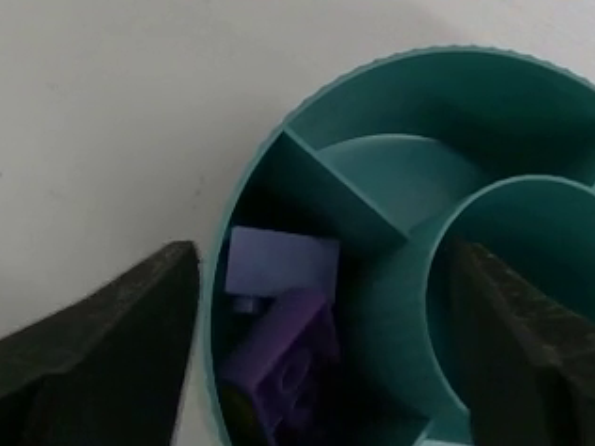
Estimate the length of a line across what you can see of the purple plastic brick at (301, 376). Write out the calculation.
Actual size ~ 3.2 cm
Opposite edges: (248, 430), (336, 342)
Apparent size = sqrt((336 - 248)**2 + (430 - 342)**2) = 124 px
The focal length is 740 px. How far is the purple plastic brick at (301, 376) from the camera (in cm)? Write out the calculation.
Distance = focal length * actual size / apparent size = 740 * 3.2 / 124 = 19.1 cm
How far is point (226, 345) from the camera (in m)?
0.191
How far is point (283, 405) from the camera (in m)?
0.191
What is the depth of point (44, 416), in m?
0.077
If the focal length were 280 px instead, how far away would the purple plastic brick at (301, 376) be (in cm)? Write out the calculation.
Distance = focal length * actual size / apparent size = 280 * 3.2 / 124 = 7.2 cm
